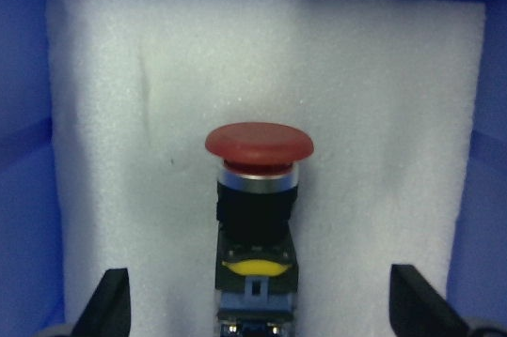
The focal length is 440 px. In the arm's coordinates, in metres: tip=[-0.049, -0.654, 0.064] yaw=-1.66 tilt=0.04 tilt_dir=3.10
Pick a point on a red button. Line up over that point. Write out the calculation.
Red button: pixel (259, 148)
Where the gripper would land: (256, 278)
Gap right in the picture ≈ 0.000 m
Gap up in the picture ≈ 0.051 m
Picture right, in the arm's axes = (cos(yaw), sin(yaw)) = (cos(-1.66), sin(-1.66)) = (-0.089, -0.996)
Picture up, in the arm's axes = (-sin(yaw), cos(yaw)) = (0.996, -0.089)
Move = gap right * picture right + gap up * picture up = 0.000 * (-0.089, -0.996) + 0.051 * (0.996, -0.089) = (0.051, -0.005) m
Goal = tip + move = (-0.049, -0.654) + (0.051, -0.005) = (0.002, -0.659) m
Length of the move = sqrt(0.051^2 + (-0.005)^2) = 0.051 m
Already lined up (within 0.02 m)? 0.051 >= 0.02, so no
